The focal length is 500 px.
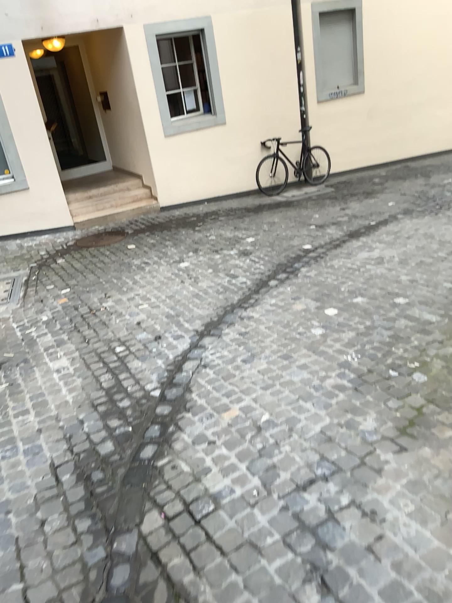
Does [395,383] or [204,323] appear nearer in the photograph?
[395,383]

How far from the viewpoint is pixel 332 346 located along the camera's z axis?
10.9 ft

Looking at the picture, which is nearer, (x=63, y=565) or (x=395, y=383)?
(x=63, y=565)

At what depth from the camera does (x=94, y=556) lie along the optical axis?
196 centimetres

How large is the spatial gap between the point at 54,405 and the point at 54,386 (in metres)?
0.25

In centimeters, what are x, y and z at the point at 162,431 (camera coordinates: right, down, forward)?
(-33, 72, 265)

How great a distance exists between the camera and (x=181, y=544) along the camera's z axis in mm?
1909

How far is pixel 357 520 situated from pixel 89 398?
1.80m

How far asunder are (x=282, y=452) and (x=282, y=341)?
1.25m

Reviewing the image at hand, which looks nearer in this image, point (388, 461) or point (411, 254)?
point (388, 461)

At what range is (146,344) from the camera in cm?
372

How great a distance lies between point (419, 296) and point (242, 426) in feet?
6.19

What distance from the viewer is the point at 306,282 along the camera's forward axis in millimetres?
4266

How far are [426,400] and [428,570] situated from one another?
973 millimetres

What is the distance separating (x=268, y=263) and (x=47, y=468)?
2.90 metres

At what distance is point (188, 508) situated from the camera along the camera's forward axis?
6.78 feet

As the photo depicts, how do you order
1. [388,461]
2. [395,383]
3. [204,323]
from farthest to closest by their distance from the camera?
[204,323], [395,383], [388,461]

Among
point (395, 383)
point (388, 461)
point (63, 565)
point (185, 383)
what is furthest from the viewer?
point (185, 383)

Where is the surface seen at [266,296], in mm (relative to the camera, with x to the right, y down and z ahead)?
(340, 16, 4141)

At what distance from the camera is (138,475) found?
2.33m

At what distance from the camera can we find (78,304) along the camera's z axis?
183 inches

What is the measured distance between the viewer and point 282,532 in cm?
182

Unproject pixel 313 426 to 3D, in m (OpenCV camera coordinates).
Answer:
(0.43, 0.65, 2.46)
